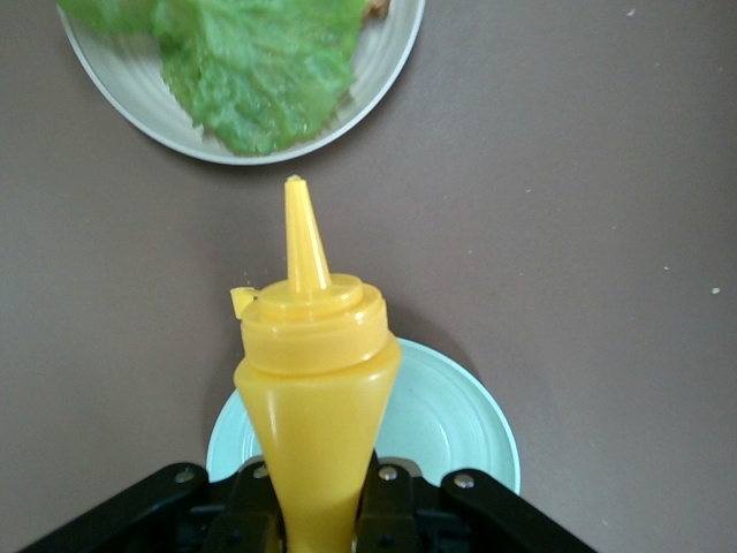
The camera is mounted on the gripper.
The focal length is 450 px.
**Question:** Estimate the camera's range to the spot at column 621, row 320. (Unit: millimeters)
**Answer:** 287 millimeters

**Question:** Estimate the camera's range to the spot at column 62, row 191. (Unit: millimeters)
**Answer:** 283 millimeters

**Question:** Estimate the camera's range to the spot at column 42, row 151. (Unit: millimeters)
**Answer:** 279 millimeters

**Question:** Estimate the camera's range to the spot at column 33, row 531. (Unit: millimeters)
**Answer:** 322 millimeters

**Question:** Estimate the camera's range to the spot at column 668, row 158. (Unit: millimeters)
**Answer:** 271 millimeters

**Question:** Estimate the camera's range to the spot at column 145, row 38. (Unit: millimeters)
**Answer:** 242 millimeters

